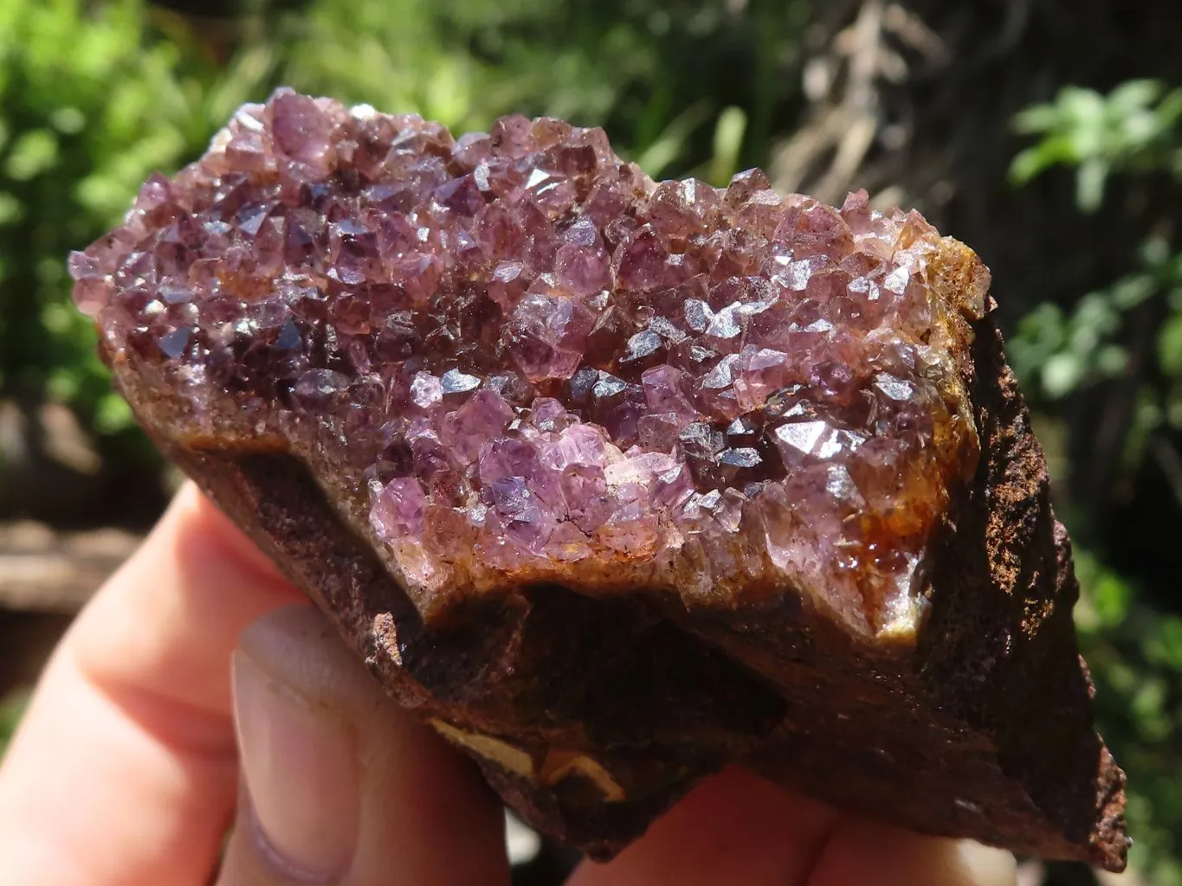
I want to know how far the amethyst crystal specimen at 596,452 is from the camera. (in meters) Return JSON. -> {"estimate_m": 0.110}
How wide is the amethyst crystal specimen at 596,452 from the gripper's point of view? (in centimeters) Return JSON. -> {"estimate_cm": 4.9}
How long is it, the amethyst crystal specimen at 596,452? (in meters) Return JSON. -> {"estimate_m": 0.088}
